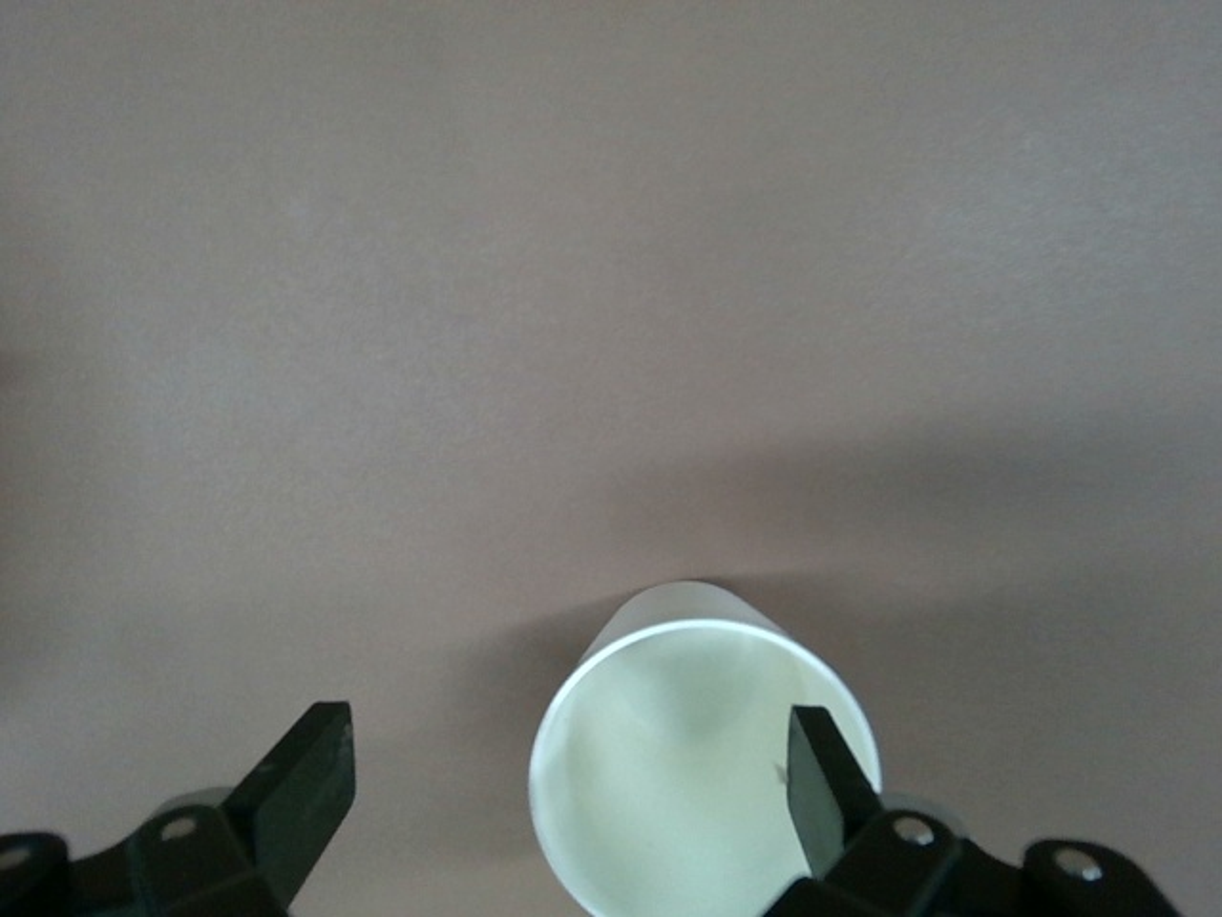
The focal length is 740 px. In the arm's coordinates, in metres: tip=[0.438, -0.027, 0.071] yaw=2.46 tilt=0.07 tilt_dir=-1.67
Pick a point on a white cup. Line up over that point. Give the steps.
White cup: at (715, 826)
Going straight down, the gripper lands at: (578, 717)
Gap right in the image ≈ 0.035 m
Gap up in the image ≈ -0.038 m
Image right, in the arm's axes = (cos(yaw), sin(yaw)) = (cos(2.46), sin(2.46)) = (-0.777, 0.630)
Image up, in the arm's axes = (-sin(yaw), cos(yaw)) = (-0.630, -0.777)
Move = gap right * image right + gap up * image up = 0.035 * (-0.777, 0.630) + (-0.038) * (-0.630, -0.777) = (-0.003, 0.052) m
New position = tip + move = (0.438, -0.027) + (-0.003, 0.052) = (0.435, 0.025) m
Length of the move = sqrt((-0.003)^2 + 0.052^2) = 0.052 m
Already lined up (within 0.02 m)? 0.052 >= 0.02, so no
